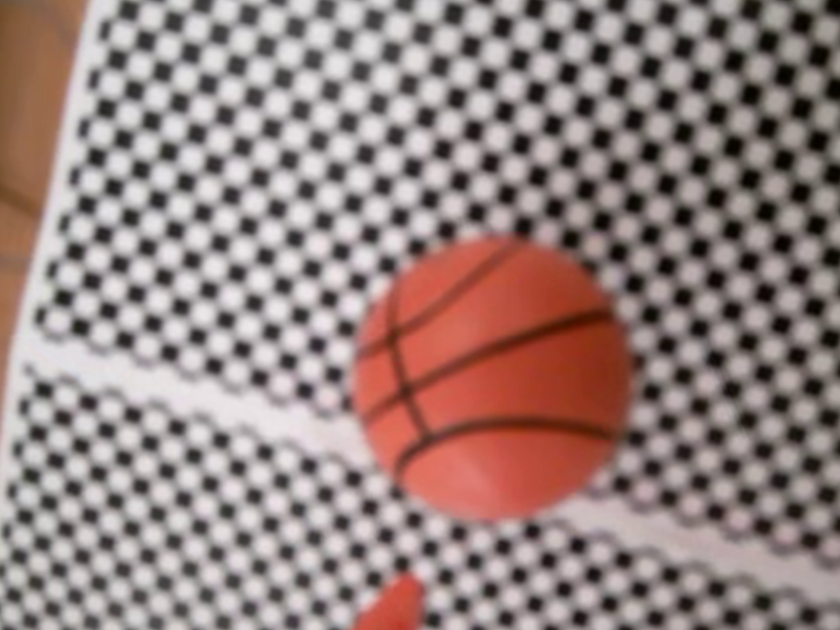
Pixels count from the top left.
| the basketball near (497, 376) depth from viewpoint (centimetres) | 9.3 |
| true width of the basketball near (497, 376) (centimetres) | 5.0 |
